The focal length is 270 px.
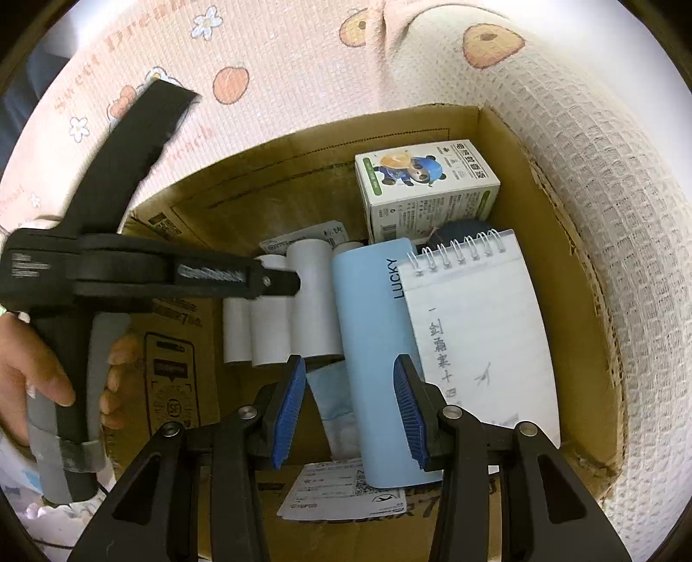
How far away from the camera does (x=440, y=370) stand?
13.6cm

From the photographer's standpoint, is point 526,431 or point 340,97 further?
point 340,97

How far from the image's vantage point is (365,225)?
24.8 cm

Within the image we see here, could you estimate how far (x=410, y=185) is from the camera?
0.516ft

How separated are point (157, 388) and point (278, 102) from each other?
415 millimetres

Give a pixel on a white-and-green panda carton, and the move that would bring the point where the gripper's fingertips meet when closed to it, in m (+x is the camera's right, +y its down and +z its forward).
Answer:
[424,190], offset (0.049, -0.099, 0.026)

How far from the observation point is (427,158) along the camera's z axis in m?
0.164

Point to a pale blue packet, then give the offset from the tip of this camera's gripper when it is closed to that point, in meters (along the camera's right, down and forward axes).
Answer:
[333,389], offset (-0.012, 0.056, 0.107)

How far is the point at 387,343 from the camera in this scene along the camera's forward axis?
0.525ft

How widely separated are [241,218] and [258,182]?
1.63 inches

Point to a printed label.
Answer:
(341, 493)

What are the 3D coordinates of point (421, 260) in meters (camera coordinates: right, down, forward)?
(0.045, -0.017, 0.153)

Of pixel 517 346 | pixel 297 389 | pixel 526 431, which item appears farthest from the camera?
pixel 517 346

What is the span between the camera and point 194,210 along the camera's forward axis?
19.3cm

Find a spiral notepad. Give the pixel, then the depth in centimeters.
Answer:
(475, 328), 13.8 centimeters

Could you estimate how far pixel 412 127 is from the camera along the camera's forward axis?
0.162 metres

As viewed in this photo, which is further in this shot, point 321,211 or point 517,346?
point 321,211

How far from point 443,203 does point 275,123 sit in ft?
1.105

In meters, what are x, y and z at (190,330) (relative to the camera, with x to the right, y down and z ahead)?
(-0.147, 0.039, 0.222)

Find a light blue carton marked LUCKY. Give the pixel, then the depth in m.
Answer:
(371, 346), 0.163 m

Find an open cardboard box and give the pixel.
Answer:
[558,207]

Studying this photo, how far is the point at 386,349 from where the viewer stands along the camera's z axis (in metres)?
0.159

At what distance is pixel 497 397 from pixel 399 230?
5.03 inches
